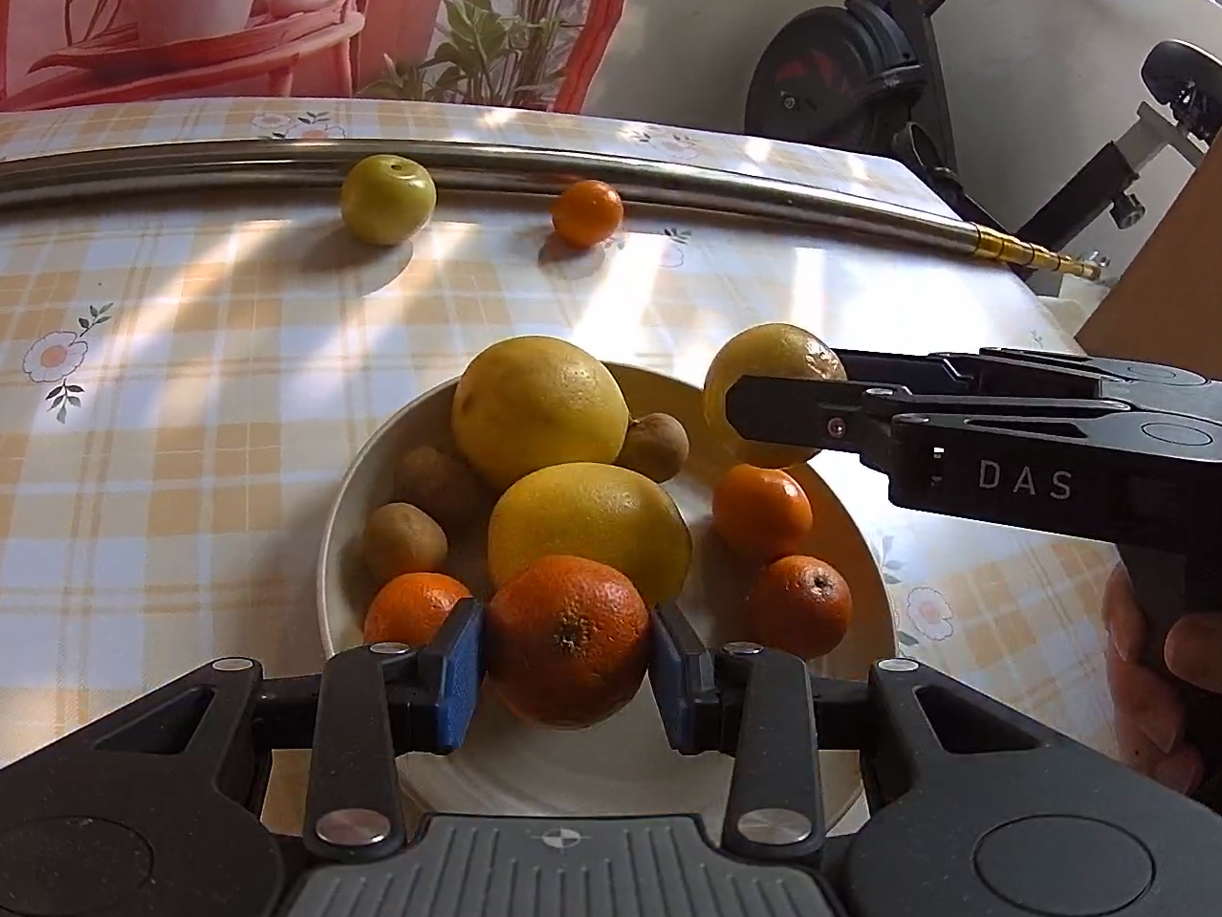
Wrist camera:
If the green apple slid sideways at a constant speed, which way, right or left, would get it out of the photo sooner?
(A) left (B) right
A

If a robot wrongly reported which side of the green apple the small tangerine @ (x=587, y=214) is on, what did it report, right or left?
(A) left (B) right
A

